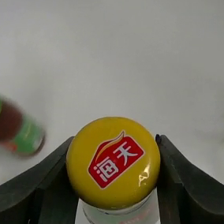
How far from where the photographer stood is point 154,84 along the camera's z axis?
45.3 cm

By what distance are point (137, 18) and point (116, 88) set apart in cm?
12.7

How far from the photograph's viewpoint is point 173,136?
0.423m

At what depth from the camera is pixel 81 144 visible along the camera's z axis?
0.368 feet

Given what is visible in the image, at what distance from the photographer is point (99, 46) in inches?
19.18

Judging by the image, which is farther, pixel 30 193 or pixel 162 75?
pixel 162 75

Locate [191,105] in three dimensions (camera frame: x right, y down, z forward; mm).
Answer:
(112, -10, 434)

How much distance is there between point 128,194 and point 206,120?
1.132 ft

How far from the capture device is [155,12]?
1.626 ft

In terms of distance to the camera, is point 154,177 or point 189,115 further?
point 189,115

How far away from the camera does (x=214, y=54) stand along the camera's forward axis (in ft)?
1.497

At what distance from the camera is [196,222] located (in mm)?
53

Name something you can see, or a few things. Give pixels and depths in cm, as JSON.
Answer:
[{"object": "red-brown sauce bottle", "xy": [113, 164], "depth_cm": 10.6}]

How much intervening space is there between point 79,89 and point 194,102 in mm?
168

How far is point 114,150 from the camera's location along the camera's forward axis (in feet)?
0.356

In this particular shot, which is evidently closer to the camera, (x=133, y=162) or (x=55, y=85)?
(x=133, y=162)

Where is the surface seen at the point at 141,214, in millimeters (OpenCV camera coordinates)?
(13, 45, 137)

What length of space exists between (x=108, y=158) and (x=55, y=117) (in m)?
0.357
